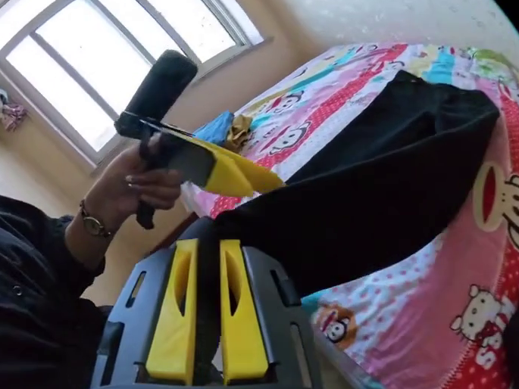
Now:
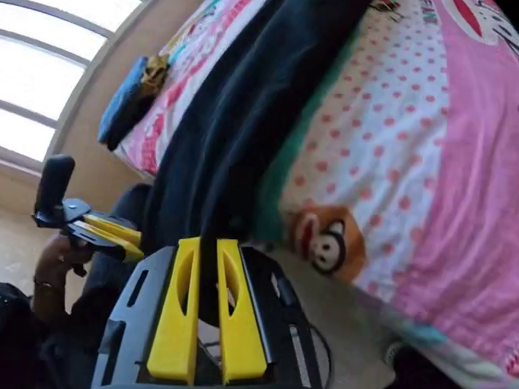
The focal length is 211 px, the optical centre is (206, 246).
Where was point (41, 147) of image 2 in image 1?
[101, 139]
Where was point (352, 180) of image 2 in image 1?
[360, 300]
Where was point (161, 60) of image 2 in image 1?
[244, 123]
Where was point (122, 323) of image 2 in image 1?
on the gripper
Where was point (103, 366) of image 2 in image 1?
on the gripper
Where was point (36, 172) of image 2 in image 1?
[89, 160]
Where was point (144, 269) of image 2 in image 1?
on the gripper
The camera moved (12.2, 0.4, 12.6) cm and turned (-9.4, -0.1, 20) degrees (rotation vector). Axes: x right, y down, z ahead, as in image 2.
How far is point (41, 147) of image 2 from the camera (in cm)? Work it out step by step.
In image 1: (101, 139)
Lens distortion: too large to triangulate
Depth: about 121.3 cm
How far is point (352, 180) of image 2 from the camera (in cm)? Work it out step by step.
In image 1: (360, 300)
Lens distortion: too large to triangulate
Depth: about 12.7 cm
